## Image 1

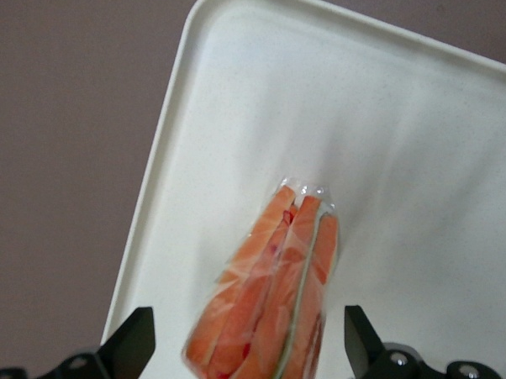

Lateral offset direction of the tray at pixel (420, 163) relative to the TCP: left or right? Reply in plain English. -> Measured against the claw, the tray at pixel (420, 163) lies right.
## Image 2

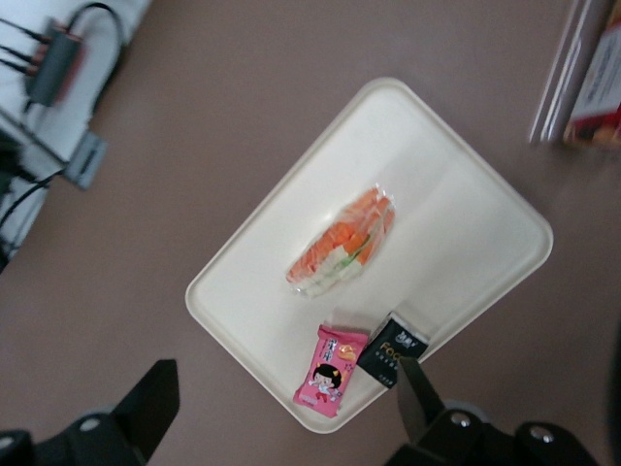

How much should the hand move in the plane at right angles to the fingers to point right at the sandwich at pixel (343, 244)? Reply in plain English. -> To line the gripper up with the sandwich at pixel (343, 244), it should move 3.5 cm right and 1.9 cm up.
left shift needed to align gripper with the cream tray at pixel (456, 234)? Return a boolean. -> False
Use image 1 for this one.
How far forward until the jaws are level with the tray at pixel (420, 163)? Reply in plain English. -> Only counting the approach direction, the tray at pixel (420, 163) is forward of the fingertip plane by 3.5 cm.
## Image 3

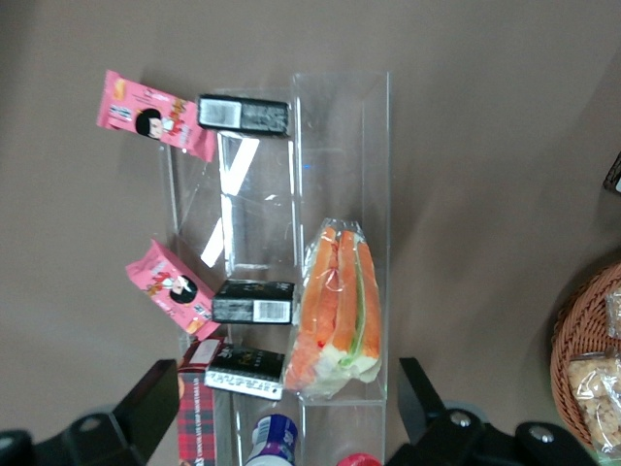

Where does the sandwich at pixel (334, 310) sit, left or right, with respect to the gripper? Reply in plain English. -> In this image, the sandwich at pixel (334, 310) sits on the gripper's right.
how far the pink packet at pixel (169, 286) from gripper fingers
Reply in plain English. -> The pink packet at pixel (169, 286) sits 30.2 cm from the gripper's fingertips.
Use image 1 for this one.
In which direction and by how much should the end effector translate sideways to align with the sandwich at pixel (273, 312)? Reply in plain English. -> The left/right displacement of the sandwich at pixel (273, 312) relative to the tool tip is 1.0 cm right.
